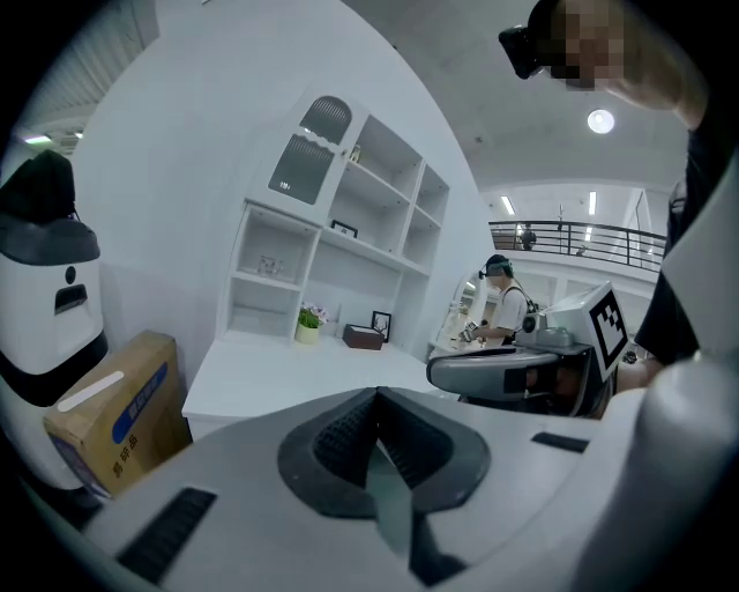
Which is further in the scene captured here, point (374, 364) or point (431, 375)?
point (374, 364)

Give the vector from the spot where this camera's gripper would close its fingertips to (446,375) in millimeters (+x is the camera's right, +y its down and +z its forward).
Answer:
(52, 10, 18)

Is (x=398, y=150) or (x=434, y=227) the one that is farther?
(x=434, y=227)

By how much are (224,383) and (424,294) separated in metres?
1.050

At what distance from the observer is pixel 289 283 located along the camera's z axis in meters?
0.661

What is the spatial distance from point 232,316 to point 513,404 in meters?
0.965

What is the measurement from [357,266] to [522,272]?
424.6cm

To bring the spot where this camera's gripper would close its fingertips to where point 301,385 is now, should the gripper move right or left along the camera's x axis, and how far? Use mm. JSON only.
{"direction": "left", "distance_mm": 216}

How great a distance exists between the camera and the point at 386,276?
1166mm

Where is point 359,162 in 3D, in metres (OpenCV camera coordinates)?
(-0.072, -0.791, 0.872)

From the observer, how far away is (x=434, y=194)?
106.9 centimetres

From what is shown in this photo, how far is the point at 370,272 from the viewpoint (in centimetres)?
108.7

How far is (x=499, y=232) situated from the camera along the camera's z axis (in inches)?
158.45

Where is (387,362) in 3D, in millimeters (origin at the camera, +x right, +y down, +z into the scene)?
(79, 335, 859)

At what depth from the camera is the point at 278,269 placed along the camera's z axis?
0.638 metres

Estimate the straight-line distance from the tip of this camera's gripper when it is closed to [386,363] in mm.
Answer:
780

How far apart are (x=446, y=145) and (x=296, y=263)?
5.334 ft

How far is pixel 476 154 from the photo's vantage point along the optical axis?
11.771ft

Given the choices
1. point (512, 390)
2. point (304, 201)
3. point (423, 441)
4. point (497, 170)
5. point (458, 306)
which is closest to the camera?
point (423, 441)

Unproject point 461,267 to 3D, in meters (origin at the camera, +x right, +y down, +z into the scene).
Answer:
(0.916, -0.303, 1.663)

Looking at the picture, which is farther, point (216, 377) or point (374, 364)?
point (374, 364)

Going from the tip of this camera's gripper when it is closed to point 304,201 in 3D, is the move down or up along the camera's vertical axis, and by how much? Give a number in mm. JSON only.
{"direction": "up", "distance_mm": 404}

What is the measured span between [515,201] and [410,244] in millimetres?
5270

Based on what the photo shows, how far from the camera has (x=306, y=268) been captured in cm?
64.4

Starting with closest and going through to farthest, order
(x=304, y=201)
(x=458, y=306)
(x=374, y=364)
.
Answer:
(x=304, y=201) → (x=374, y=364) → (x=458, y=306)

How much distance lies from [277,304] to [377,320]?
62.8 cm

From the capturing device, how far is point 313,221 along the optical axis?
0.603 meters
